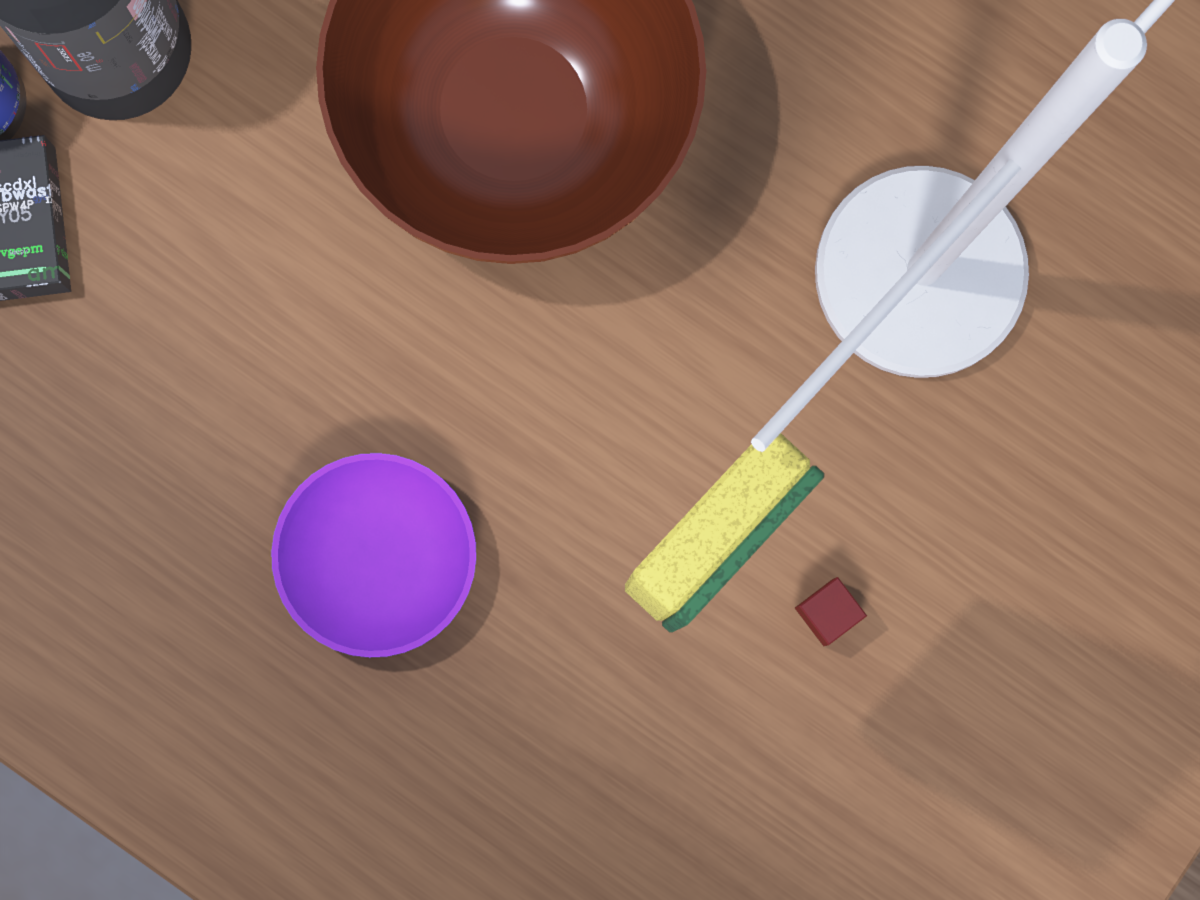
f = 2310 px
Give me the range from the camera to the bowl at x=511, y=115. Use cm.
~114.7 cm
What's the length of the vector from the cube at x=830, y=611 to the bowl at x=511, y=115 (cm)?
~29.1 cm
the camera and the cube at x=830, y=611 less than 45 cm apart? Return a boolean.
false
